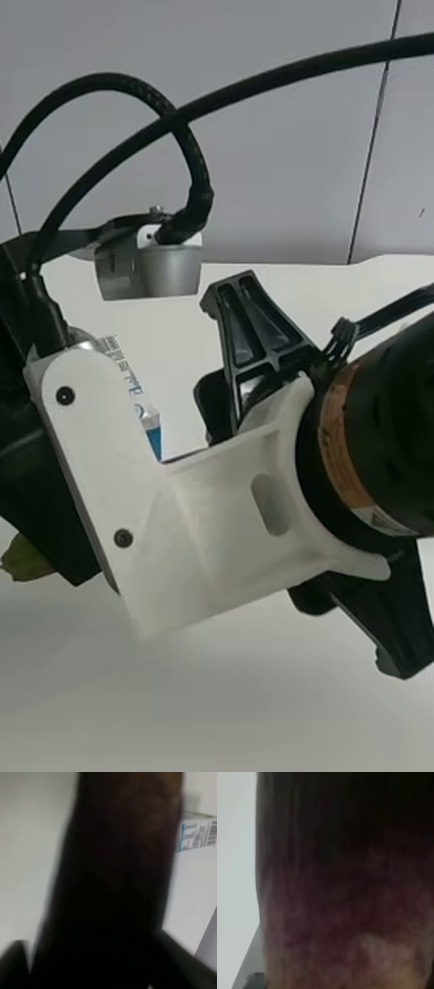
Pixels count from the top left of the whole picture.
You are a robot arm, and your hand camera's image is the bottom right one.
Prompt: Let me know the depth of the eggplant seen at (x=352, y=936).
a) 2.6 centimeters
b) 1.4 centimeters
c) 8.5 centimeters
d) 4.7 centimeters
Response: c

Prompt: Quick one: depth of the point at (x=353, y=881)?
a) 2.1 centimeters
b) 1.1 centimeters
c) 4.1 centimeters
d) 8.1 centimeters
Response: d

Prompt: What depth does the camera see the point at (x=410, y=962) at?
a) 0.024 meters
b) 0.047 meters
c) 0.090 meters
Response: c

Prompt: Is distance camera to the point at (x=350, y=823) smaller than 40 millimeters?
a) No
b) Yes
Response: a

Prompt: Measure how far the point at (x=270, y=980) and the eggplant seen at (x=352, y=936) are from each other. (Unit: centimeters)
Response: 2.3 centimeters.

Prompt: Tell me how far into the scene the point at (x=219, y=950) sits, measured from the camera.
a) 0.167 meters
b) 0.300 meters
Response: b

